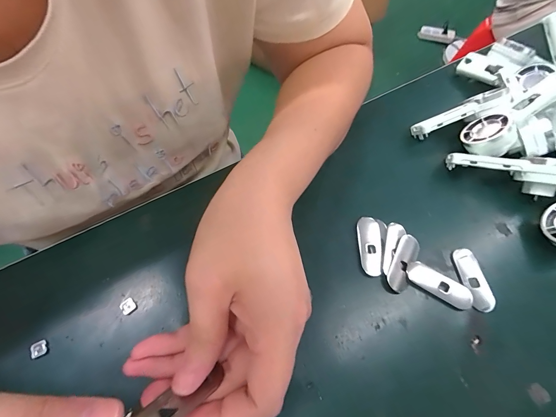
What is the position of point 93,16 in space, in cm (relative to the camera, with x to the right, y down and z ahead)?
(-10.6, -10.9, 16.4)

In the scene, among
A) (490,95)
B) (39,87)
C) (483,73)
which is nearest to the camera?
(39,87)

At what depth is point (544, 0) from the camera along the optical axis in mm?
664

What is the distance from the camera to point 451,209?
0.269 metres

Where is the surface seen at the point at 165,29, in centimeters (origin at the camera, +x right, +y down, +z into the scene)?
(-7.3, -11.4, 18.6)

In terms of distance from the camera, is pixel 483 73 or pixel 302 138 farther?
pixel 483 73

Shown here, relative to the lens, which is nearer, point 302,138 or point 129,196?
point 302,138

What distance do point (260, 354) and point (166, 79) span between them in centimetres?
19.0

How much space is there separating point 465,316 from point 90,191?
1.009 feet

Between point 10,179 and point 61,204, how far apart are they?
37 mm

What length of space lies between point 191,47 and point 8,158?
0.461 feet

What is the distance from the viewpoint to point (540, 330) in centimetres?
21.6

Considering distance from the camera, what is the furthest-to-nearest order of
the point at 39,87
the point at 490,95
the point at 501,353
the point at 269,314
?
the point at 490,95 → the point at 501,353 → the point at 39,87 → the point at 269,314

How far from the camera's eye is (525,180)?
0.258 metres

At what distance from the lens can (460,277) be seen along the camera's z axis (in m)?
0.233

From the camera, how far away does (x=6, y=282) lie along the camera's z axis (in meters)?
0.262

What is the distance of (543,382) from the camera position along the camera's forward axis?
19.8 cm

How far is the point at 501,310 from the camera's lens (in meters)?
0.221

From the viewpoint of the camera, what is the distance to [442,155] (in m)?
0.297

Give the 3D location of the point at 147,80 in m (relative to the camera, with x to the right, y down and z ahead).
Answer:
(-0.090, -0.088, 0.198)

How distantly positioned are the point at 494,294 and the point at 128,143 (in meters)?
0.306

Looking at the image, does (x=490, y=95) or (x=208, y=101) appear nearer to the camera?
(x=208, y=101)

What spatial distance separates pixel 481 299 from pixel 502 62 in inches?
10.35
